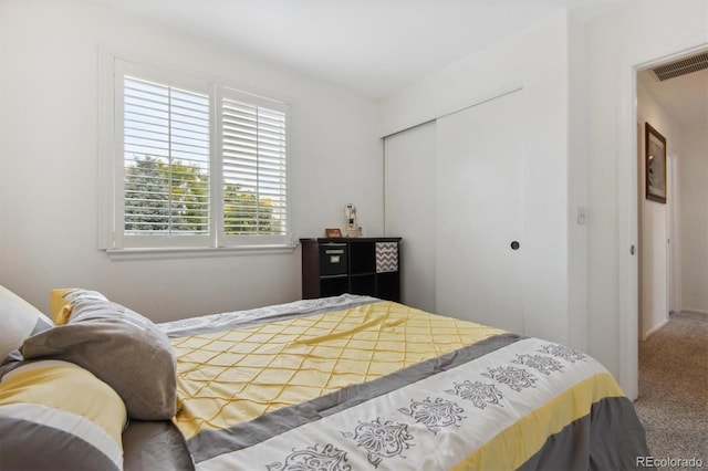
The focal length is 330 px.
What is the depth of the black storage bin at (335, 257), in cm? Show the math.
Edges: (333, 242), (333, 275)
Actual size ≈ 28.7 cm
Size in the image = 275 - 242 = 33 px
Distance = focal length × actual size / size in the image = 330 × 28.7 / 33 = 287.0 cm
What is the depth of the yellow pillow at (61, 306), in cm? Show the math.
Edges: (60, 288), (61, 324)
Actual size ≈ 14.9 cm
Size in the image = √((61 - 60)² + (324 - 288)²) = 36 px
Distance = focal length × actual size / size in the image = 330 × 14.9 / 36 = 136.6 cm
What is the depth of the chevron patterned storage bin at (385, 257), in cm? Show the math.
Edges: (387, 241), (387, 272)
Actual size ≈ 30.3 cm
Size in the image = 272 - 241 = 31 px
Distance = focal length × actual size / size in the image = 330 × 30.3 / 31 = 322.5 cm
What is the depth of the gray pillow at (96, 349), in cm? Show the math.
Edges: (29, 337), (173, 417)
Actual size ≈ 39.6 cm
Size in the image = √((173 - 29)² + (417 - 337)²) = 165 px
Distance = focal length × actual size / size in the image = 330 × 39.6 / 165 = 79.2 cm
